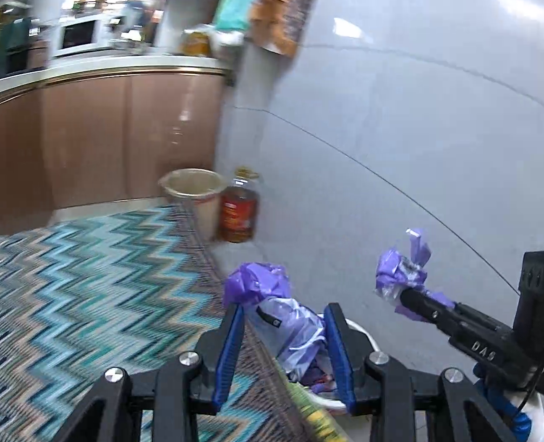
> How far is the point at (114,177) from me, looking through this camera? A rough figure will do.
110 cm.
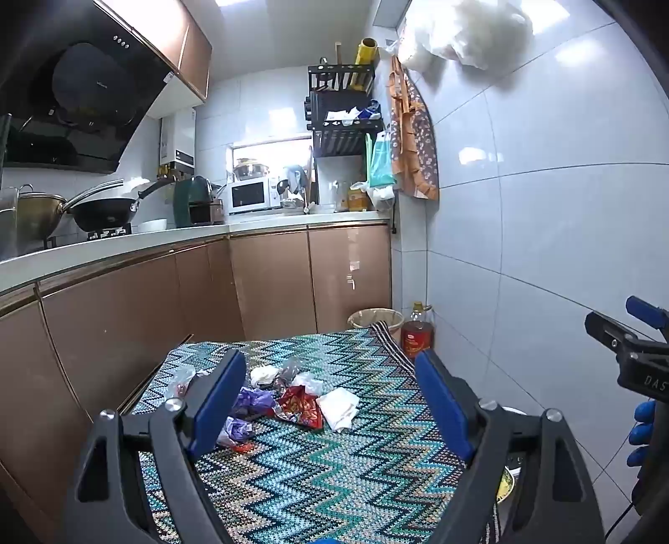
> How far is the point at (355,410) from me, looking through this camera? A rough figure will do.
38 cm.
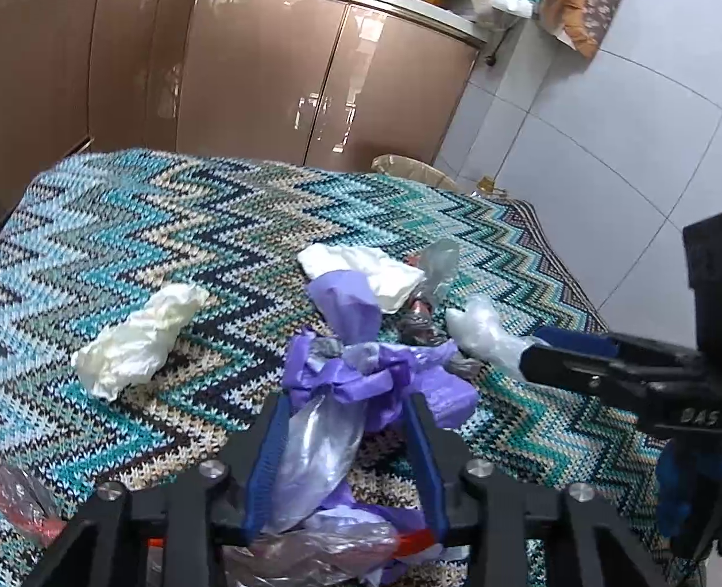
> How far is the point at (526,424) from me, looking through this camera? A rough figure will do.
20 cm.
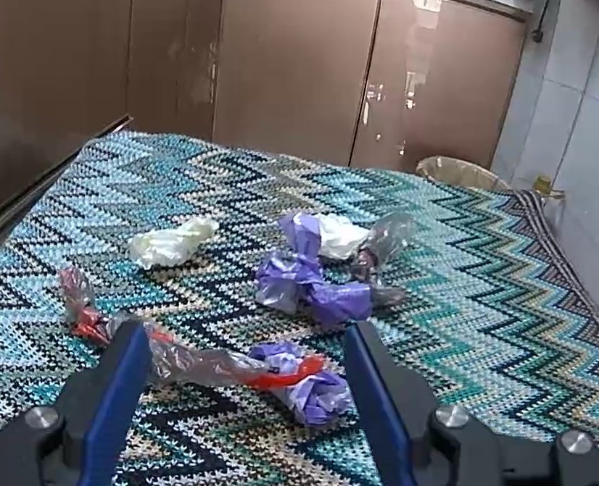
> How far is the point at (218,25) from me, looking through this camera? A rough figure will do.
116 cm.
